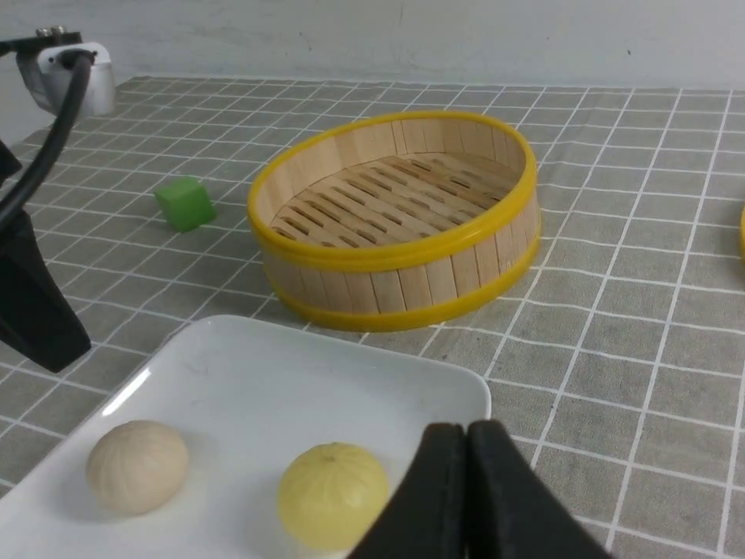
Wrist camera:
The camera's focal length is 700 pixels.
For a person standing opposite the camera and facing it, which side of the yellow bun is the green cube located at (185,203) on from their point of view, left or right?
[1] right
[2] left
=> [1] right
With only the camera's flash as light, would the green cube located at (185,203) receive less flash light than the yellow bun?
[1] yes
[2] no
=> [1] yes
To nest the yellow bun onto the green cube located at (185,203), which horizontal direction must the yellow bun move as the camera sees it: left or right?
[1] left
[2] right
=> [1] left
To bring the camera into contact with one of the yellow bun or the green cube located at (185,203), which needs less travel?
[1] the yellow bun
[2] the green cube
=> [1] the yellow bun
